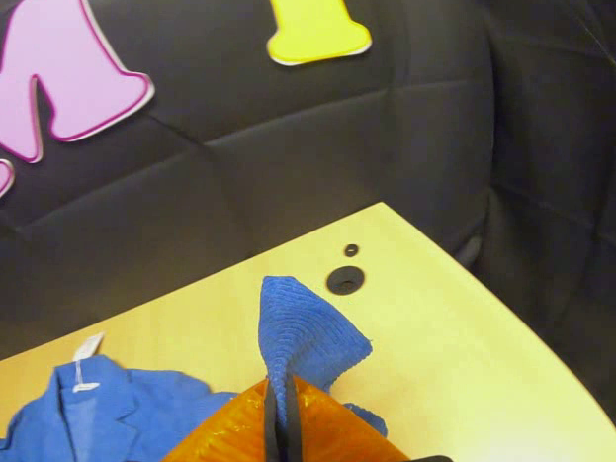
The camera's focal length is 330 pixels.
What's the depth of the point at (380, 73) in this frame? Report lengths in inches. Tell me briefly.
The point at (380, 73) has a depth from the camera of 17.0 inches.
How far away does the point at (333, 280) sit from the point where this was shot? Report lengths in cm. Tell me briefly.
Along the camera's viewing axis, the point at (333, 280) is 41.5 centimeters out.
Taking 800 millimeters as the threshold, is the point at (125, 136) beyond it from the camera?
No
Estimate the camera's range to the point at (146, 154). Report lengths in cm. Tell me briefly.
The point at (146, 154) appears at a camera distance of 37.3 centimeters.
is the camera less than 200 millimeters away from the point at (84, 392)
No
